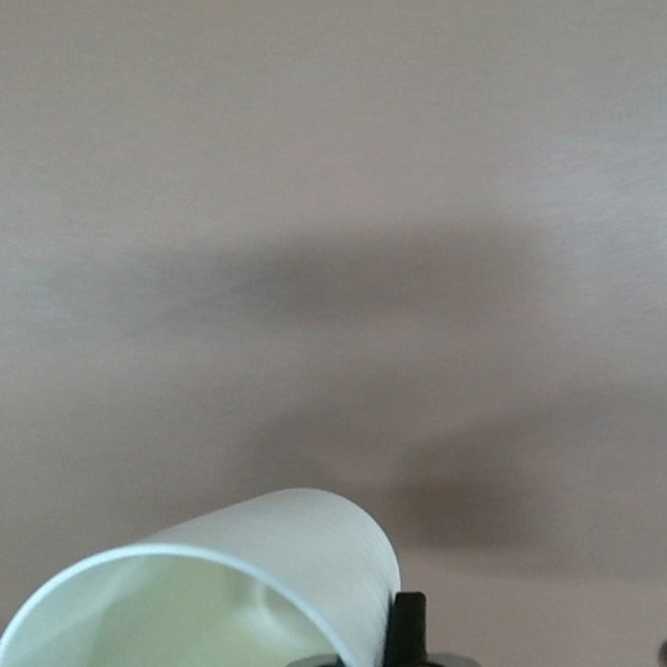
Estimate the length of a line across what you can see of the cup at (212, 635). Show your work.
True span ≈ 7.2 cm
Endpoints: (3, 637), (385, 634)
Span in the image = √((385 − 3)² + (637 − 634)²) = 382 px
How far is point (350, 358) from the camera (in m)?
0.238
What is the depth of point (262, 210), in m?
0.230
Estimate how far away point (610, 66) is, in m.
0.204
